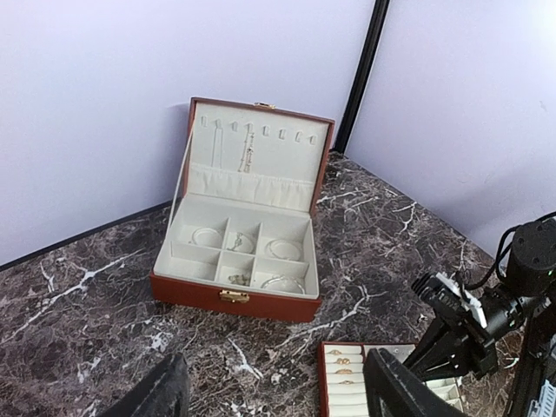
For the fingertips to be even with the jewelry box at [236, 255], the arm must advance 32.0 cm.
Measured against the claw, the jewelry box at [236, 255] lies left.
